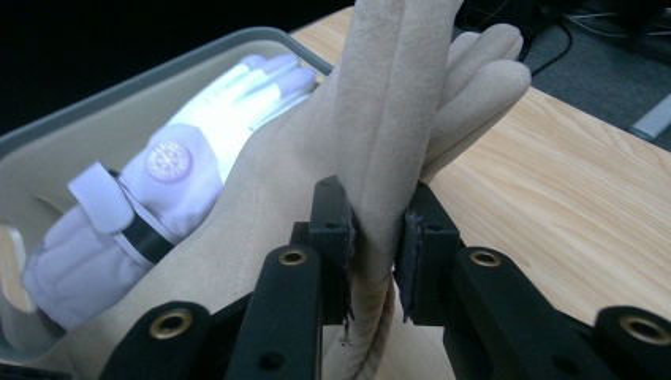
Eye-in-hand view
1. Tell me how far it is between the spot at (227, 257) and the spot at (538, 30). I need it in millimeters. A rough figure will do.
1804 mm
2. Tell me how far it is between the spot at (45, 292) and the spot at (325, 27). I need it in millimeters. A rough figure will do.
422 mm
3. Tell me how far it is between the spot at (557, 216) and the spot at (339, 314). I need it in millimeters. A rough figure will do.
275 mm
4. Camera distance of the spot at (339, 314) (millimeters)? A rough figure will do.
78 mm
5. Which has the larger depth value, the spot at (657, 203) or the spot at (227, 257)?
the spot at (657, 203)
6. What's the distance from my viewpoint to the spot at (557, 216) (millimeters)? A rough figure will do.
283 mm
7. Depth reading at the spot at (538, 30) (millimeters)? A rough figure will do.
1487 mm
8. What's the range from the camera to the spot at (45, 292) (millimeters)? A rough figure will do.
210 mm
